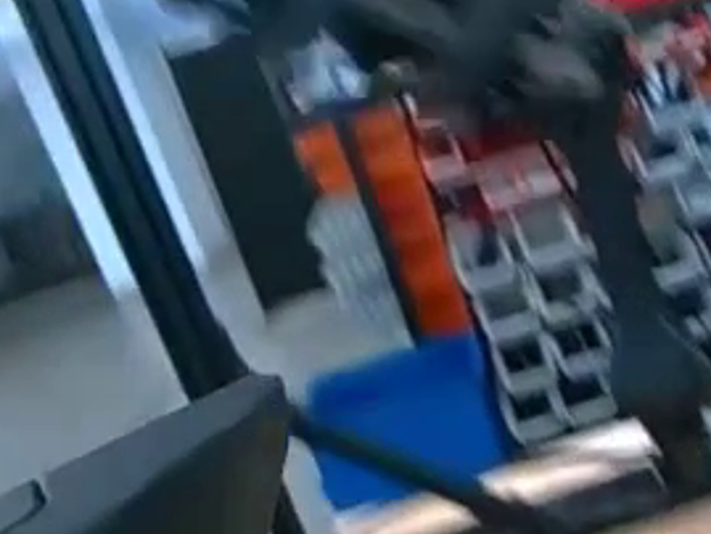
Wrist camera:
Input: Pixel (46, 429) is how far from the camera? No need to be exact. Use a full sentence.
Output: Pixel (46, 429) sits 431 centimetres from the camera.
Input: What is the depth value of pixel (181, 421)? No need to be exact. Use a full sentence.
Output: The depth of pixel (181, 421) is 9 centimetres.
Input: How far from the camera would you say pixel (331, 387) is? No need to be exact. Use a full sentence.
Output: The camera is separated from pixel (331, 387) by 265 centimetres.
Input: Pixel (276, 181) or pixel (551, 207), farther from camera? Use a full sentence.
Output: In this photo, of pixel (276, 181) and pixel (551, 207), the more distant one is pixel (276, 181).
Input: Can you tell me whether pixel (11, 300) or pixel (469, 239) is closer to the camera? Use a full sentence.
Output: Comparing pixel (11, 300) and pixel (469, 239), the smaller distance from the camera belongs to pixel (469, 239).
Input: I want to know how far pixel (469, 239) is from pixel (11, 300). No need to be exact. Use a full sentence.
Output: A straight line from pixel (469, 239) to pixel (11, 300) would be 367 centimetres long.
